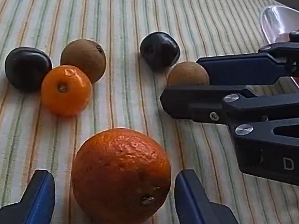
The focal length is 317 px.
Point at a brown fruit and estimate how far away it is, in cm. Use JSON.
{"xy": [187, 74], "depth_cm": 17.9}
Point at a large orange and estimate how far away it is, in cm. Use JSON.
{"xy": [120, 176], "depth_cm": 10.6}
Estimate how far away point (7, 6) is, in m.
0.200
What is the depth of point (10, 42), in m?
0.181
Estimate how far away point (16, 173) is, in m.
0.130
